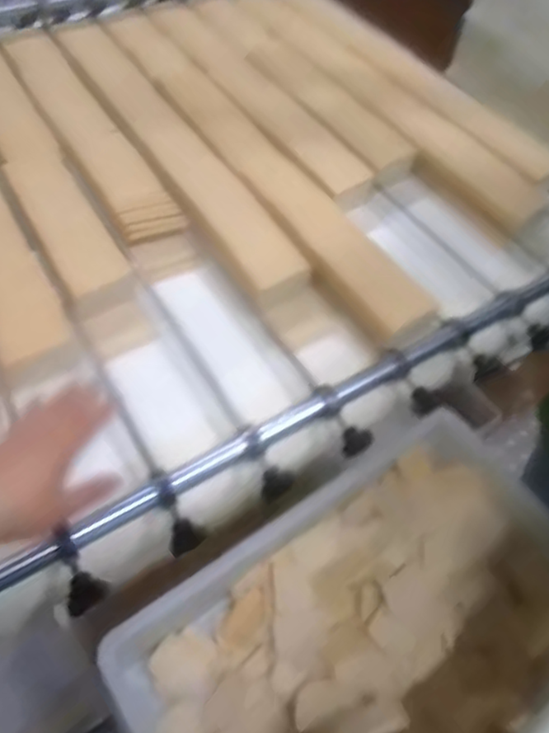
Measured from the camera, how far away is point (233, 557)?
93.6 cm

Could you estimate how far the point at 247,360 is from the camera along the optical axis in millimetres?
772

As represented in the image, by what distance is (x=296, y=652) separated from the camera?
94.3 cm

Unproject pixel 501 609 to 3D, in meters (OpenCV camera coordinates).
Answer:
(0.338, 0.354, 1.052)

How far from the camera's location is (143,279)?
77.3cm

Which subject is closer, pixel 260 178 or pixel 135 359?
pixel 135 359

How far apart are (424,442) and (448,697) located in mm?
387

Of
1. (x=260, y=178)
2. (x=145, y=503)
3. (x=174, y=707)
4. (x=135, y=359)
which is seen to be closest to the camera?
(x=145, y=503)

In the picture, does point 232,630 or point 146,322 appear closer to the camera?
point 146,322

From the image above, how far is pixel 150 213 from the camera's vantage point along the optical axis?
0.799m

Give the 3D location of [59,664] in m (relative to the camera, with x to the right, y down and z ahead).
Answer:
(-0.409, 0.553, 1.324)

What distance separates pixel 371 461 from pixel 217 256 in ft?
1.422

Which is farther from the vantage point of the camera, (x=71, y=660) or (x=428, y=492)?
(x=71, y=660)

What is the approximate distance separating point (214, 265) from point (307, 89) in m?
0.340

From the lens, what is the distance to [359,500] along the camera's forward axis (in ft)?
3.745

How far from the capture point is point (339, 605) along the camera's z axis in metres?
0.970

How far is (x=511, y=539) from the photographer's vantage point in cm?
106.6

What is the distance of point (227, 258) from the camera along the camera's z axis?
79.8 cm

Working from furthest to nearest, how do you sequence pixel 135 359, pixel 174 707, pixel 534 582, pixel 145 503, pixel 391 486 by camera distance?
pixel 391 486
pixel 534 582
pixel 174 707
pixel 135 359
pixel 145 503

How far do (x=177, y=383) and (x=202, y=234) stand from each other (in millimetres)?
197

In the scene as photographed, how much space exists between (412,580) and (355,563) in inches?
3.30

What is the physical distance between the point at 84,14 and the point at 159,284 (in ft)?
1.967

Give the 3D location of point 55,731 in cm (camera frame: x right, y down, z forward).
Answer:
(-38.9, 63.2, 125.3)
